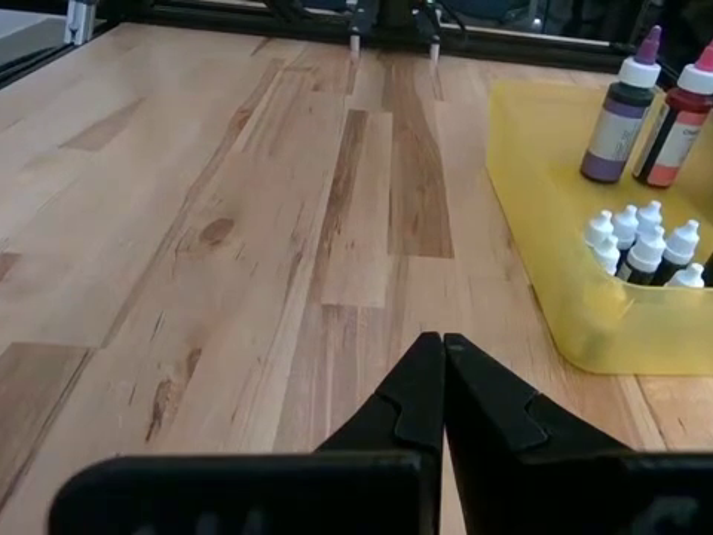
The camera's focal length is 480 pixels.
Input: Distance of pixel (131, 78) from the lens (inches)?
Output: 20.6 inches
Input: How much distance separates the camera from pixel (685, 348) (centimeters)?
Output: 22.4 centimeters
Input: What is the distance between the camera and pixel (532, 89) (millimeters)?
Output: 380 millimeters
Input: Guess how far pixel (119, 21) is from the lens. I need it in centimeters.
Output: 67.8 centimeters
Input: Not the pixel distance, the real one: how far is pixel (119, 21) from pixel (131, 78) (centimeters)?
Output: 22.4 centimeters
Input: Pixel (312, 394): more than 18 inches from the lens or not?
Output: No
